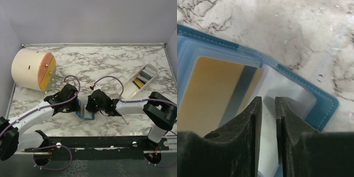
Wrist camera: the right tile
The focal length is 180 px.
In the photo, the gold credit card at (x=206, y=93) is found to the left of the gripper.
